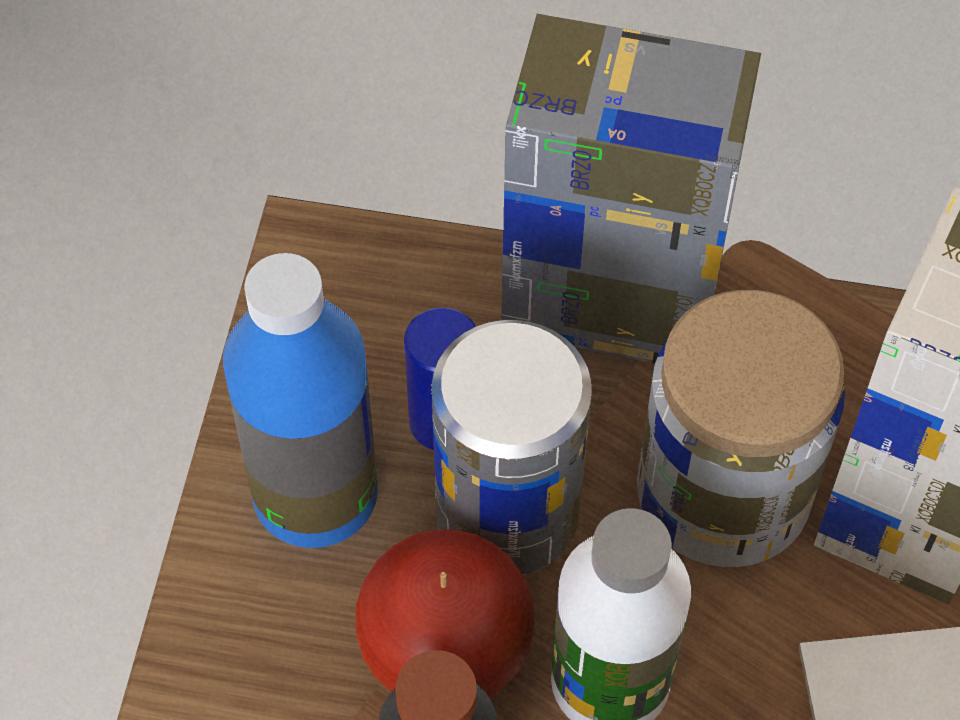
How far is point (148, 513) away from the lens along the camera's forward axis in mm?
1895

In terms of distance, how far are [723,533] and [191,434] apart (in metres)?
1.147

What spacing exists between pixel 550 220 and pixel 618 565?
0.188 m

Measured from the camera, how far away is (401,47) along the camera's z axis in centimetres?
219.1

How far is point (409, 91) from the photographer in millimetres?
2159

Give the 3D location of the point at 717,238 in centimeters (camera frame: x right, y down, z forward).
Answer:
(10.3, -5.3, 85.2)

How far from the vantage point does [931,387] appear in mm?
756

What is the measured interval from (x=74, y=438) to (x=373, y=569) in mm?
1155

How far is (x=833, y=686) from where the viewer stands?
2.828 ft

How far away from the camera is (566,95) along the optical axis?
825mm

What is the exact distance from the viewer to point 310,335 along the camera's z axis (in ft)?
2.555

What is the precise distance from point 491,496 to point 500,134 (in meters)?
1.341

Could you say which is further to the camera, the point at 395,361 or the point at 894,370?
the point at 395,361

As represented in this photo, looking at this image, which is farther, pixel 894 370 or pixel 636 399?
pixel 636 399

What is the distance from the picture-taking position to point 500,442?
791 mm

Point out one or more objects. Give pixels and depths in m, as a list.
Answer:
- bottle [301, 406]: 0.794 m
- can [511, 439]: 0.792 m

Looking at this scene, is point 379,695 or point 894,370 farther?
point 379,695

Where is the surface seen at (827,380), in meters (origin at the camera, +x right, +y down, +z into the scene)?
(0.143, 0.008, 0.809)
